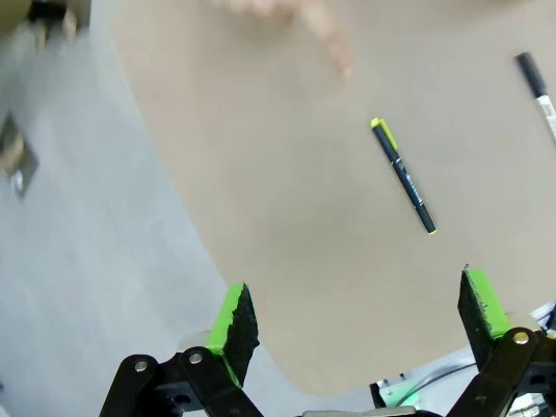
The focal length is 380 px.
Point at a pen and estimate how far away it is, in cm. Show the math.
Location: (404, 175)
Edge pixels: (374, 118), (435, 232)
Span in the image = sqrt((435 - 374)^2 + (232 - 118)^2) = 129 px
Actual span ≈ 13.4 cm
Distance from the camera = focal length * actual span / span in the image = 380 * 13.4 / 129 = 39.5 cm
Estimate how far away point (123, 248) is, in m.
1.402
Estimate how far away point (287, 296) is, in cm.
41.2
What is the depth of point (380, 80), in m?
0.379
